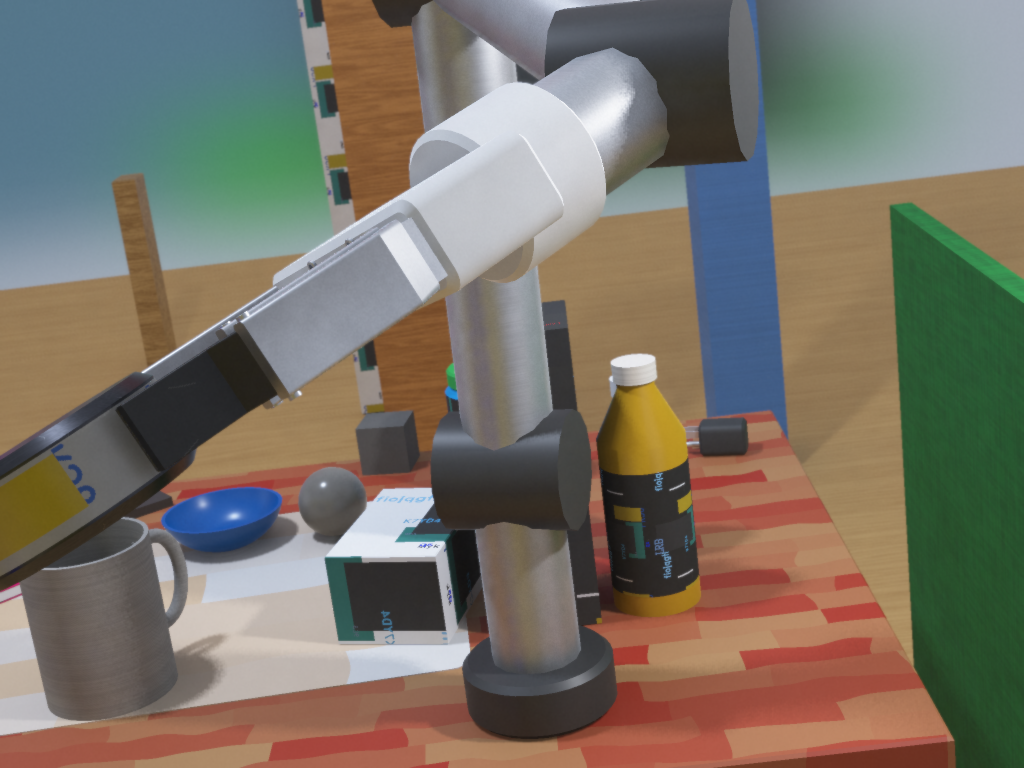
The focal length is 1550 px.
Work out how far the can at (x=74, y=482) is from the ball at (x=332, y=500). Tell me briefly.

Just about 78.7 cm.

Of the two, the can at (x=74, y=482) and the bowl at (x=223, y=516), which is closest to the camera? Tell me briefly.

The can.

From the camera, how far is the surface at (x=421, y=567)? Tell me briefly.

105.2 cm.

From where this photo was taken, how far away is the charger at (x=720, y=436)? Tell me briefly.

I'd estimate 134.8 cm.

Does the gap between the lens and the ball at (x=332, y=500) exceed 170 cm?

nope

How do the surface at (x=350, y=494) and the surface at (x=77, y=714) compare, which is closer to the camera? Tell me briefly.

The nearer one is the surface at (x=77, y=714).

